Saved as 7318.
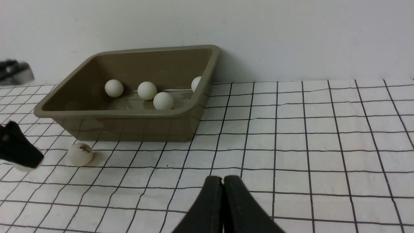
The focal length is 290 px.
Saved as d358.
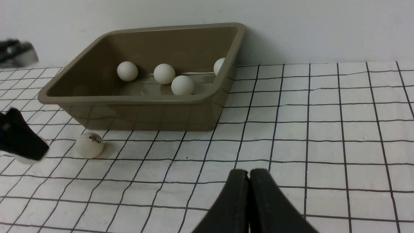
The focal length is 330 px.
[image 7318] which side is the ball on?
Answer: left
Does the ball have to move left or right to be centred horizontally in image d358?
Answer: right
